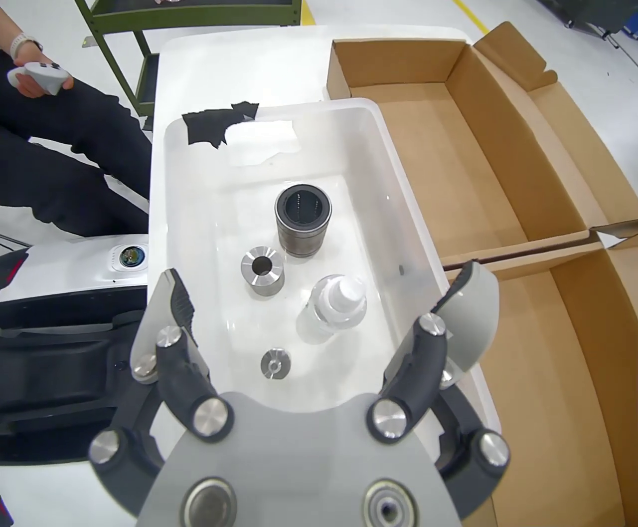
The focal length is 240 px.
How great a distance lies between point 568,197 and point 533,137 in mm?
84

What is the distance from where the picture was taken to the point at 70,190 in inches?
17.41

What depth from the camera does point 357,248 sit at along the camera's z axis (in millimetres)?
277

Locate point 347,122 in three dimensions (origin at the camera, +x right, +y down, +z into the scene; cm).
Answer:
(3.5, -12.9, 23.6)

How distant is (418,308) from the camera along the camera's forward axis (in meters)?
0.20

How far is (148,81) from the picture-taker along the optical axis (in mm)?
953

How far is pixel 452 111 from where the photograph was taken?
0.36m

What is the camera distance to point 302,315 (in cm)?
24.9

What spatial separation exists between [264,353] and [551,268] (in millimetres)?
357

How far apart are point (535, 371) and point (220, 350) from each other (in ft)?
1.10

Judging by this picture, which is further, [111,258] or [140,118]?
[140,118]

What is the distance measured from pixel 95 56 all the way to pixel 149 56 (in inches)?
21.00

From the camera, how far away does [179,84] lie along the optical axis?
35.5cm

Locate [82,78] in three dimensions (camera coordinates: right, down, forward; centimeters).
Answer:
(-118.0, -89.1, 111.8)

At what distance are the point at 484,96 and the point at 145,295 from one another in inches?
27.85

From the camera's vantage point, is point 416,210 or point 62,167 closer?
point 416,210

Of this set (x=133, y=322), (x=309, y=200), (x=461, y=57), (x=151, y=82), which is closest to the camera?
(x=309, y=200)

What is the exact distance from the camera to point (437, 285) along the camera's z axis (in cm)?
16.9

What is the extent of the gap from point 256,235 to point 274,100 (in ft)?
0.72

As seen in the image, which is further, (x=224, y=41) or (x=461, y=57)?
(x=224, y=41)

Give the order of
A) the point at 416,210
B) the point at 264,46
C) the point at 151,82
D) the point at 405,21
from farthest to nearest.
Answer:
the point at 405,21
the point at 151,82
the point at 264,46
the point at 416,210

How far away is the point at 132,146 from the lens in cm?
53.1

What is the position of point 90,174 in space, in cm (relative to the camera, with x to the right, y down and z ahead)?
(-45.5, -15.7, 46.8)
